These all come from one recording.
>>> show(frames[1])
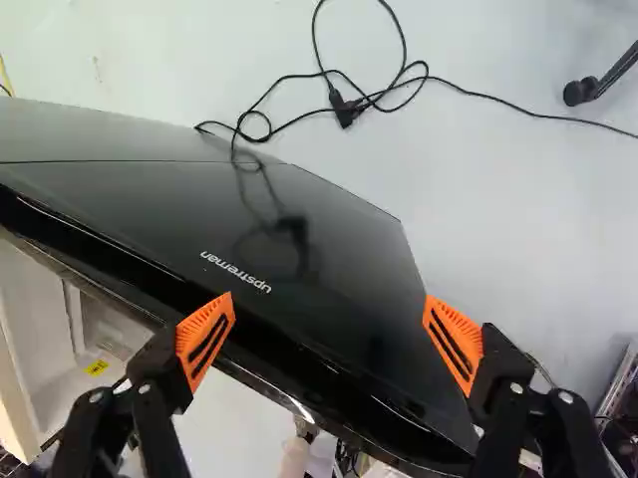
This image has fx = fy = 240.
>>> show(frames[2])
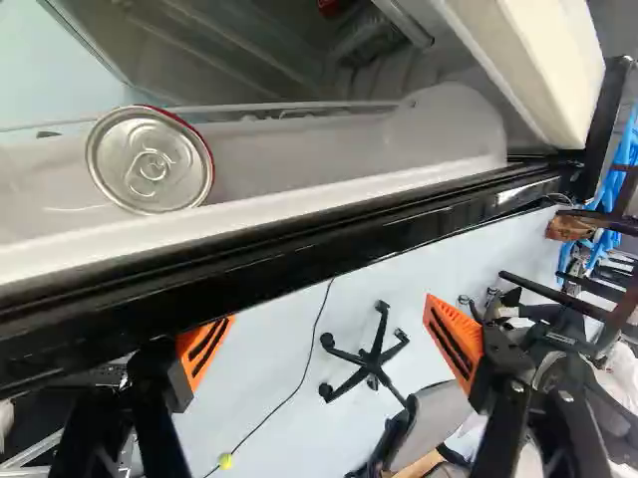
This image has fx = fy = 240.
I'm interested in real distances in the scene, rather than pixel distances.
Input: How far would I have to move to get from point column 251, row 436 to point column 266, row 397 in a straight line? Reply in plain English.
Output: The 3D distance between point column 251, row 436 and point column 266, row 397 comes to 26.7 centimetres.
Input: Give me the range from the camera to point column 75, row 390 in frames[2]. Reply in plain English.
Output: The camera is separated from point column 75, row 390 in frames[2] by 47.3 centimetres.
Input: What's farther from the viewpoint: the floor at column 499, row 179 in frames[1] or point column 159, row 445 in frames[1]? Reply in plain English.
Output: Comparing the floor at column 499, row 179 in frames[1] with point column 159, row 445 in frames[1], the object at greater depth is the floor at column 499, row 179 in frames[1].
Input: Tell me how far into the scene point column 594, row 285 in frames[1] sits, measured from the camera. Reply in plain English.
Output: From where the picture was taken, point column 594, row 285 in frames[1] is about 83.0 centimetres away.
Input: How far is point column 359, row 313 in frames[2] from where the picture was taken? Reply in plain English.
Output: By my estimate, point column 359, row 313 in frames[2] is 134.1 centimetres from the camera.
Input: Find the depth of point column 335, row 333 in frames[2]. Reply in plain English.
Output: Point column 335, row 333 in frames[2] lies at roughly 130.5 centimetres from the camera.
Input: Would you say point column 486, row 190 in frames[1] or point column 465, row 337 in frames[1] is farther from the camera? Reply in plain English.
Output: Between point column 486, row 190 in frames[1] and point column 465, row 337 in frames[1], the more distant from the lens is point column 486, row 190 in frames[1].
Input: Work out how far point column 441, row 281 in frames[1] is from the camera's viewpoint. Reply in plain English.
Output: Looking through the camera, point column 441, row 281 in frames[1] is about 93.7 centimetres away.
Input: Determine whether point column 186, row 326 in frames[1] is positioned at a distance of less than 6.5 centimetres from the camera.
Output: no
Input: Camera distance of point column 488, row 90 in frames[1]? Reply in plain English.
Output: Point column 488, row 90 in frames[1] sits 72.6 centimetres from the camera.
